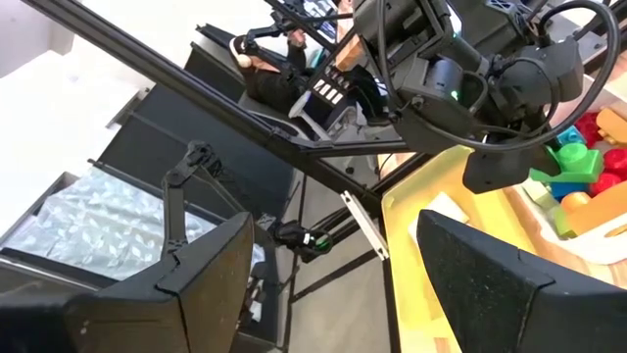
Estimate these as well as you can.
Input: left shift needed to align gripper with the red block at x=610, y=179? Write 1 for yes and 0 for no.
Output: 0
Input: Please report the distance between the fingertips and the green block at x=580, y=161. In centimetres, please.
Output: 37.3 centimetres.
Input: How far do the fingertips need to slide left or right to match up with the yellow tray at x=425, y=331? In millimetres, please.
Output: Right by 142 millimetres.
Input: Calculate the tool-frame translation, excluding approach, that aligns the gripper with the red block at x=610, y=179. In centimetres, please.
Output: Right by 30.0 centimetres, down by 6.5 centimetres.
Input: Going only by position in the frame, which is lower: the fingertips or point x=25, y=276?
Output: Point x=25, y=276.
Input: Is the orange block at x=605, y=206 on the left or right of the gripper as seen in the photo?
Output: Right.
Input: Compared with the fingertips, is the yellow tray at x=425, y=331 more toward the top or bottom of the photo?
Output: Bottom.
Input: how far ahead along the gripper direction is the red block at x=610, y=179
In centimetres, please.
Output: 21.0 centimetres.
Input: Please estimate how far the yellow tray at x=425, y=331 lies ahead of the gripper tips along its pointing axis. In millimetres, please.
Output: 228 millimetres.
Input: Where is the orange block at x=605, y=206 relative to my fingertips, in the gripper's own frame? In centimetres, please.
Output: Right by 27.4 centimetres, down by 8.1 centimetres, forward by 18.0 centimetres.
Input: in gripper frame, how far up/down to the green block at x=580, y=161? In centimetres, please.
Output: Down by 5.3 centimetres.
